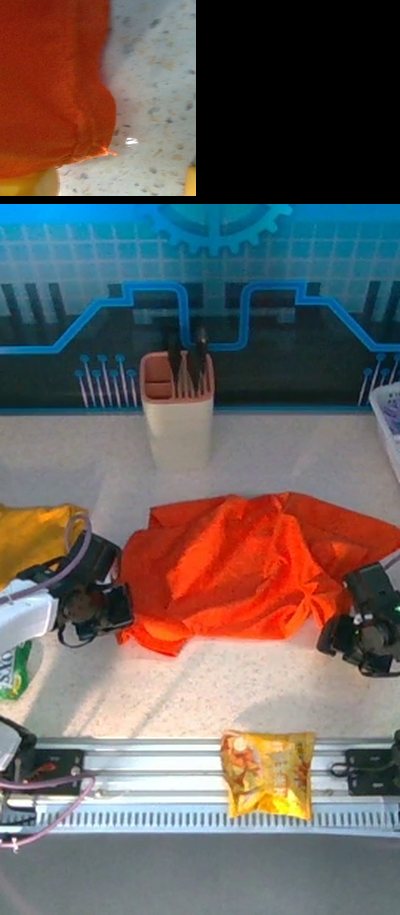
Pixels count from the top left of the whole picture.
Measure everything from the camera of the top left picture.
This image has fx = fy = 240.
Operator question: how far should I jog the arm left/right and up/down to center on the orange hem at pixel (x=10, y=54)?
38 mm to the left and 47 mm up

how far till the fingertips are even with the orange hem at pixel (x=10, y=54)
about 8 mm

